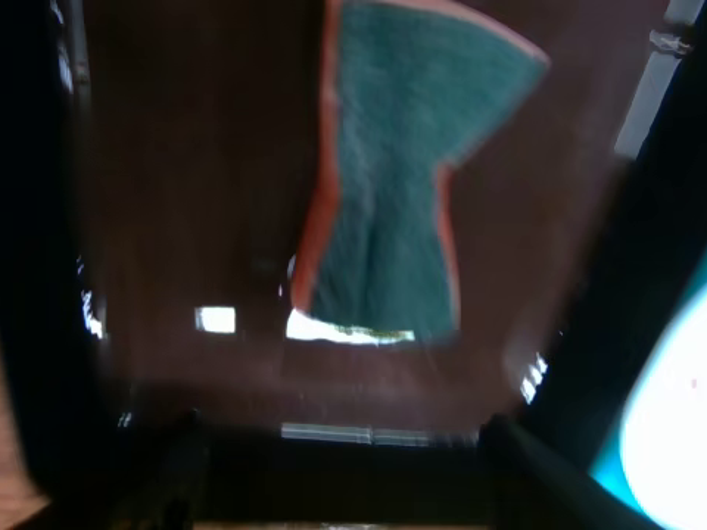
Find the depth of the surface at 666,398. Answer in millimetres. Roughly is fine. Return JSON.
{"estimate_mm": 203}

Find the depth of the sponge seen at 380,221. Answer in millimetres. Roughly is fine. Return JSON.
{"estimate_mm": 131}

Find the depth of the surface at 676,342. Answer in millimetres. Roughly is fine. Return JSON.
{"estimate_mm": 188}

